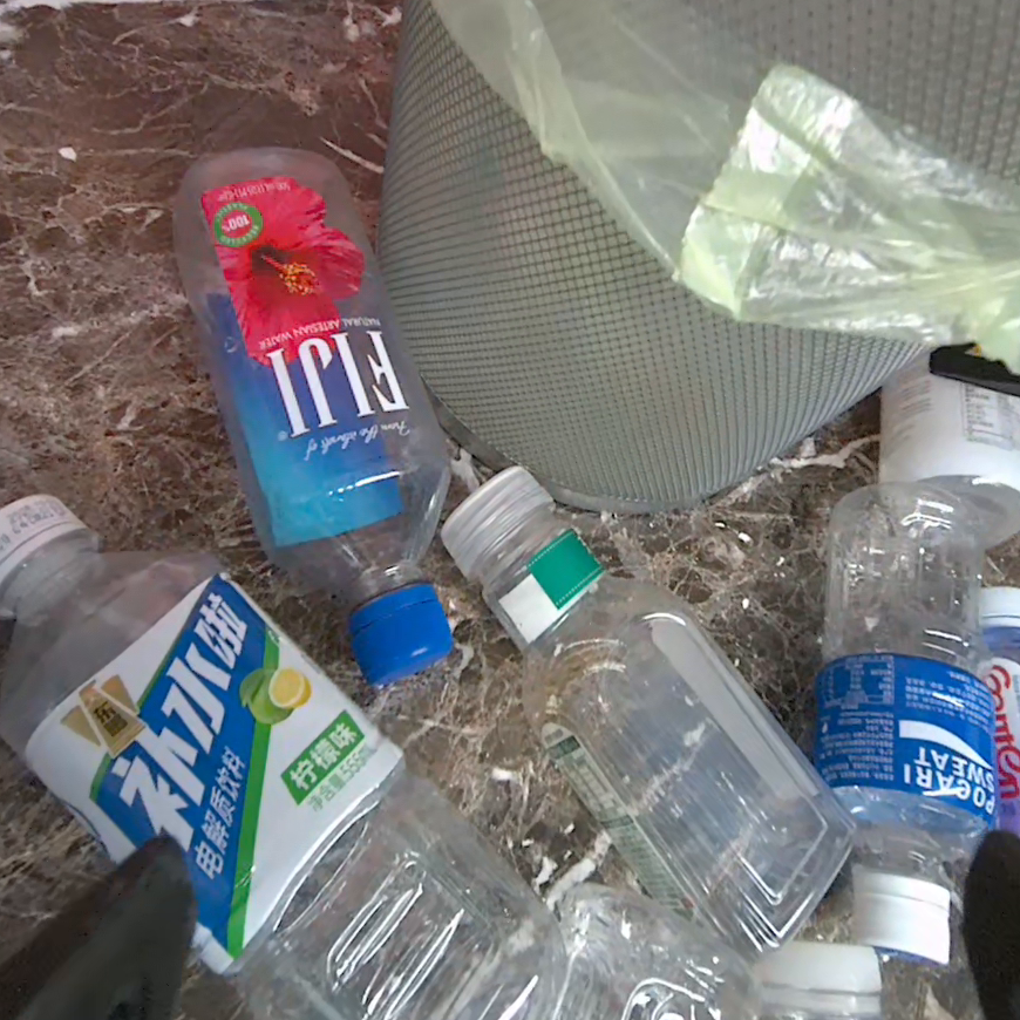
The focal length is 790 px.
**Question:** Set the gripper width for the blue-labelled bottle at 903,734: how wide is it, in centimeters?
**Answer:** The true width of the blue-labelled bottle at 903,734 is 6.1 cm.

